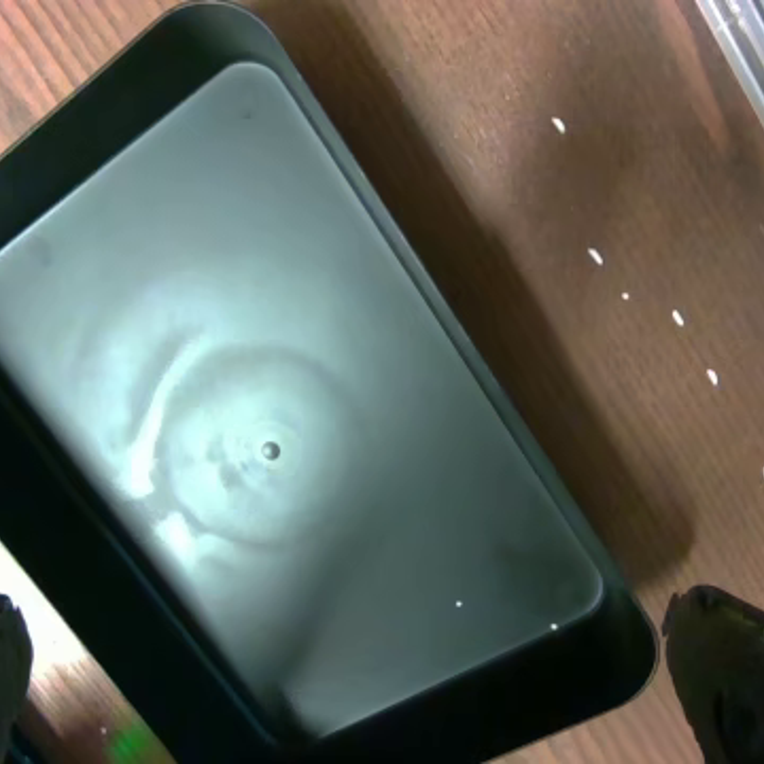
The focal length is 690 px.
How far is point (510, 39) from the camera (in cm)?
22.8
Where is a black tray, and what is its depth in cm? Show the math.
Pixel: (168, 353)
Edges: (41, 586), (455, 319)
Span in pixels = sqrt((455 - 41)^2 + (586 - 319)^2) = 493 px
Actual span ≈ 18.6 cm
Depth = focal length * actual span / span in pixels = 690 * 18.6 / 493 = 26.0 cm
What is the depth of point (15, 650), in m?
0.098
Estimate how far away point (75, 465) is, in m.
0.289
